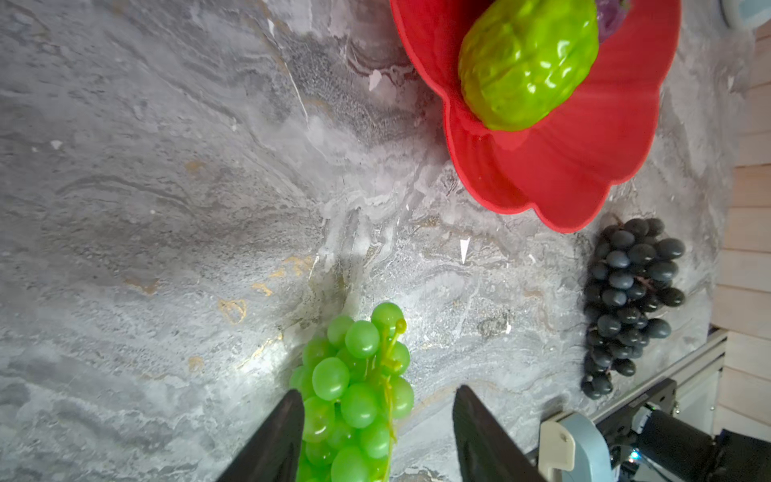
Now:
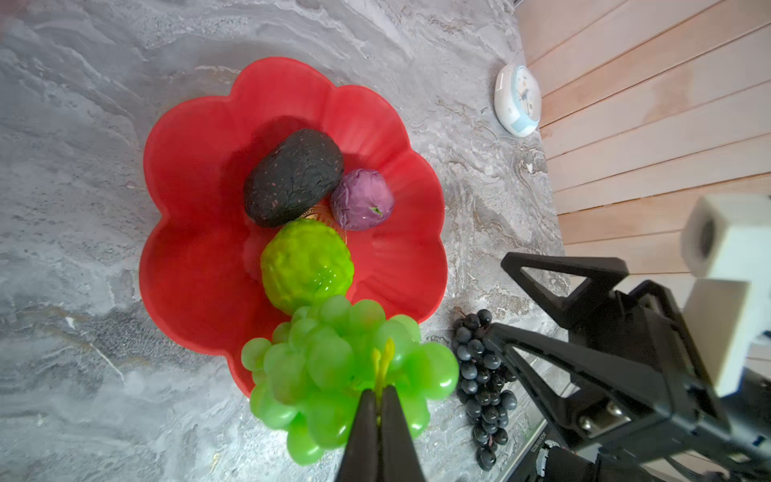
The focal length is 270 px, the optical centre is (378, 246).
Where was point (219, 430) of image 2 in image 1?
[377, 225]
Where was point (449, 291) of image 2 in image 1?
[608, 191]
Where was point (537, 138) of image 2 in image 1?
[750, 47]
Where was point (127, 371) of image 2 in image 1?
[311, 113]
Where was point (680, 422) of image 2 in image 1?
out of view
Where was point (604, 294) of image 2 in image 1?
out of view
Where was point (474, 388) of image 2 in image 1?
[620, 300]
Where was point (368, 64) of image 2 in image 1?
out of view
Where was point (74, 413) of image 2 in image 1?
[262, 134]
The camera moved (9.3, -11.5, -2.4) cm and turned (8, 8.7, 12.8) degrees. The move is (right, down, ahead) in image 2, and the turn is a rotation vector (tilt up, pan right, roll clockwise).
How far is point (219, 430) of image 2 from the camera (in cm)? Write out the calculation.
Same point in image 1: (377, 225)
Lens distortion: small, but non-square pixels can throw off triangulation
Depth by eye: about 20.4 cm
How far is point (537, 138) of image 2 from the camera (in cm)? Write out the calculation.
Same point in image 1: (750, 47)
Lens distortion: small, but non-square pixels can throw off triangulation
Depth by eye: about 52.0 cm
